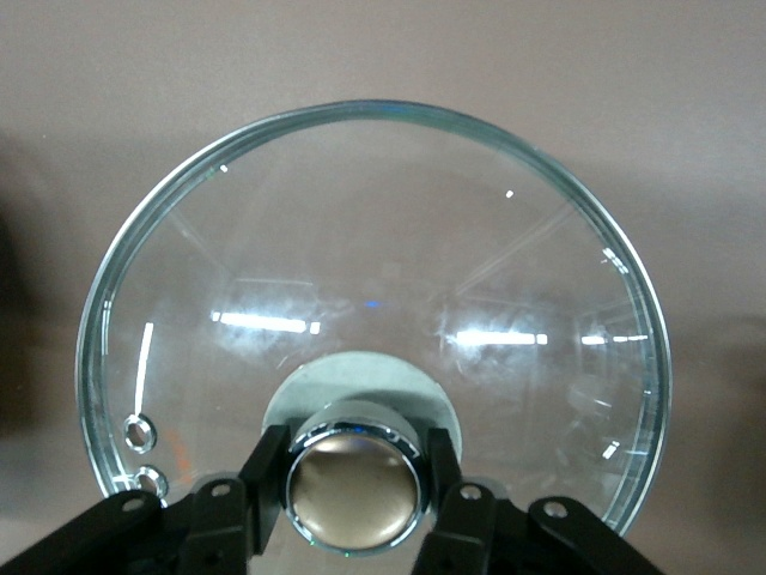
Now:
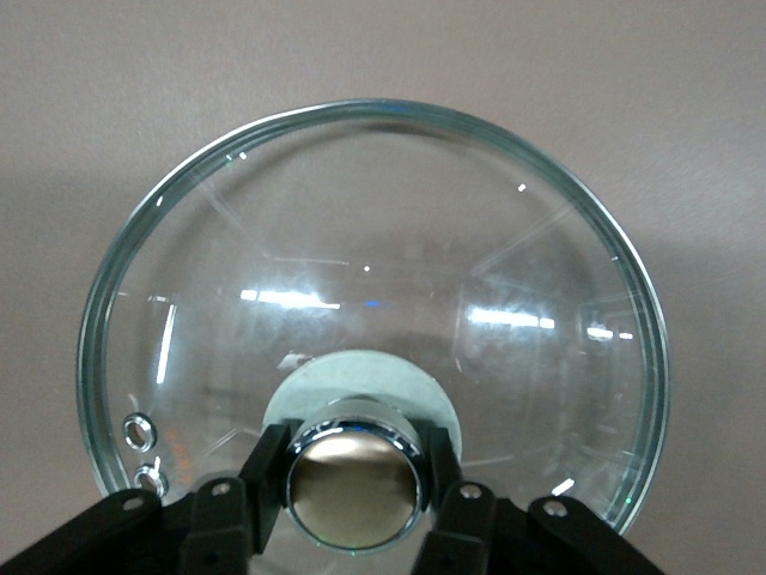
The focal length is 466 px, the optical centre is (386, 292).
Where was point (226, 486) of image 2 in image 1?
on the gripper
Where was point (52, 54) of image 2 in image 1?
[152, 182]
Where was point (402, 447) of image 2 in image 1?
moved
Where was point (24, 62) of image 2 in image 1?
[139, 187]
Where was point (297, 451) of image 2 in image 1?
moved
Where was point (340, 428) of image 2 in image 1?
moved
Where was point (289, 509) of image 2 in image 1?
moved
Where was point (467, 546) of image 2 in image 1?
on the gripper
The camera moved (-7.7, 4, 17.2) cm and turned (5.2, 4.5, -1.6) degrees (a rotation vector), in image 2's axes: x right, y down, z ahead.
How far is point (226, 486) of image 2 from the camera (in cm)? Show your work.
Match in image 1: it moves with the camera, so can't triangulate
Estimated depth ≈ 11.6 cm
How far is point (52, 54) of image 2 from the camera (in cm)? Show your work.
Match in image 1: (152, 182)
Lens distortion: small
Without the rotation = (152, 182) rotated by (-5.2, -4.5, 1.6) degrees = (112, 215)
Shift in y = 215 - 54 = 161 px
Pixels from centre = 215 - 292 = -77 px
Depth = (focal length · move down - pixels from centre · move ahead) / shift = (466 · 4 - (-77) · 17.2) / 161 = (1864 - (-1324.4)) / 161 = 3188.4 / 161 = 19.8 cm
